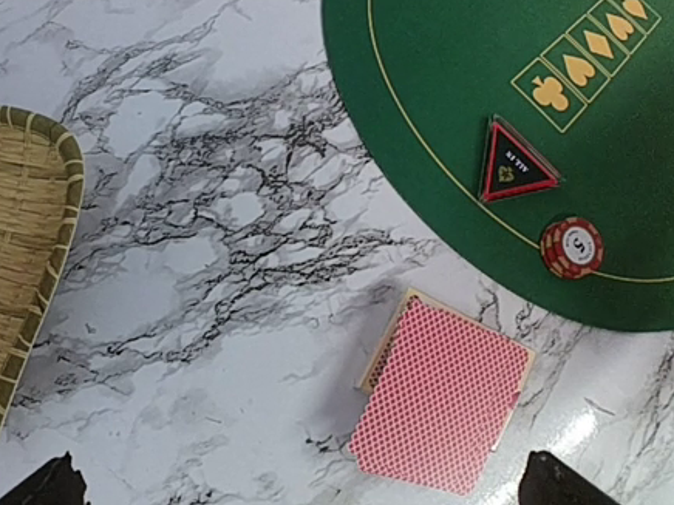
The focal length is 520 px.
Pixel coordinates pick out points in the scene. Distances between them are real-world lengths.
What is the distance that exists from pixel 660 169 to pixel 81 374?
0.449 m

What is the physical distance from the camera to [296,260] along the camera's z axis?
31.5cm

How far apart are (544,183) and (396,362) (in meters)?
0.171

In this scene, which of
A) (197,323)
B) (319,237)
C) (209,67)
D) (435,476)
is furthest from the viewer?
(209,67)

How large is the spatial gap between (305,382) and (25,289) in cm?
17.9

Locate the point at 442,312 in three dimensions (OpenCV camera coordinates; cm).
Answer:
(5.8, 3.3, 27.9)

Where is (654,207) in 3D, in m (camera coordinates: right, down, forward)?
(0.249, -0.031, 0.357)

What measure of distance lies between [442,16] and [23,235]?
1.139ft

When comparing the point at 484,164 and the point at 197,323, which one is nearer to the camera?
the point at 197,323

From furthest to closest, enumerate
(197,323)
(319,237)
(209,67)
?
(209,67) > (319,237) > (197,323)

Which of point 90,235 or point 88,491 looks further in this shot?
point 90,235

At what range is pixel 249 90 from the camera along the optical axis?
13.51 inches

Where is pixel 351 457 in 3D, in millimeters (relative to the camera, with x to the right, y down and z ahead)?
(10, 119, 287)

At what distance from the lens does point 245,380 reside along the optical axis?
0.959 feet

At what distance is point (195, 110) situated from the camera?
13.16 inches

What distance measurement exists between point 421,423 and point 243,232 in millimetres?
154

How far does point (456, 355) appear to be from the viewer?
27.5cm

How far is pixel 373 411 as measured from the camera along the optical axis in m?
0.264

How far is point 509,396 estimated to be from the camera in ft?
0.900

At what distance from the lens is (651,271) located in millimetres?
342

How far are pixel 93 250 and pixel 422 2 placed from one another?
310mm

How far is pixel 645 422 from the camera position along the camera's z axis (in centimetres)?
31.2

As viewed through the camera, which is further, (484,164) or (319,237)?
(484,164)
